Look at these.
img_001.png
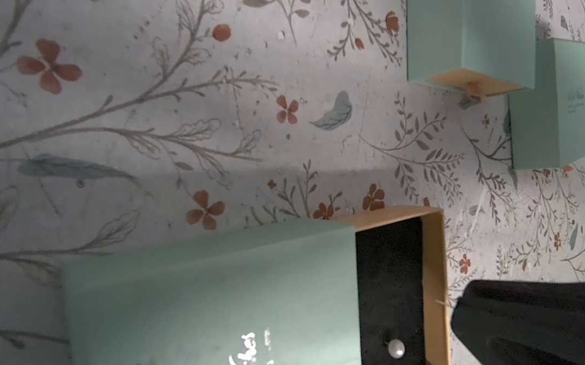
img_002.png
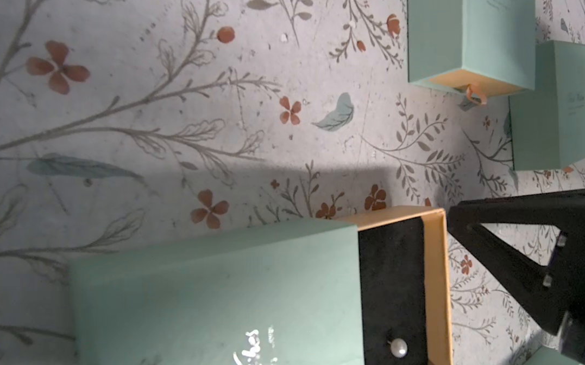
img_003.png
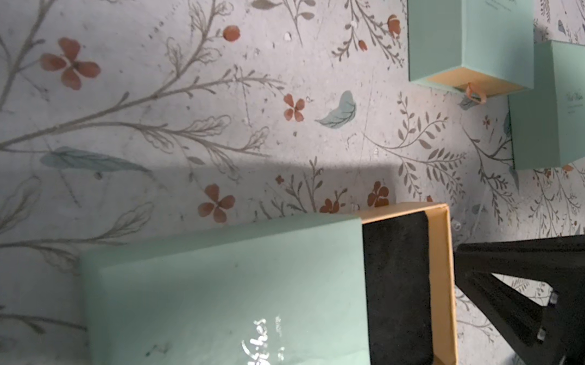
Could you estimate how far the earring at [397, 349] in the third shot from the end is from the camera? Estimated at 16.5 cm.
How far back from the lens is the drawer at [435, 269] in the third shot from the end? It's 16.9 cm away.
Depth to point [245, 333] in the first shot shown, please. Roughly 10.8 cm from the viewpoint.
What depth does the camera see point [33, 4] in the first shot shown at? Maybe 11.4 cm.
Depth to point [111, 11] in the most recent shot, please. Roughly 12.8 cm.
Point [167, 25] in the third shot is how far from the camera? The camera is 13.8 cm from point [167, 25] in the third shot.
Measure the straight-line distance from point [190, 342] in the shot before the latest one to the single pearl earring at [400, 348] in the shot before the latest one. The distance is about 10.6 cm.
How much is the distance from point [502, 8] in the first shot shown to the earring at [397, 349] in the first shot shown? They're about 18.7 cm apart.
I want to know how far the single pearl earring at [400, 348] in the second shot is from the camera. About 16.4 cm from the camera.
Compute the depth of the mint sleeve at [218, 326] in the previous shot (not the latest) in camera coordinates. It's about 10.2 cm away.
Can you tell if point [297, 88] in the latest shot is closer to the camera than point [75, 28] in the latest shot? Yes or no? no
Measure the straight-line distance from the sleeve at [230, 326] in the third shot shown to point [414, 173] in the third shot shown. I'd say 15.0 cm.
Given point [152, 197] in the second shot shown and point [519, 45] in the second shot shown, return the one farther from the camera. The farther one is point [519, 45] in the second shot shown.
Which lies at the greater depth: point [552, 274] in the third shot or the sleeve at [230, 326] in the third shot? Point [552, 274] in the third shot is more distant.
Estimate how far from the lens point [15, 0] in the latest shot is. The camera is 11.5 cm from point [15, 0] in the latest shot.
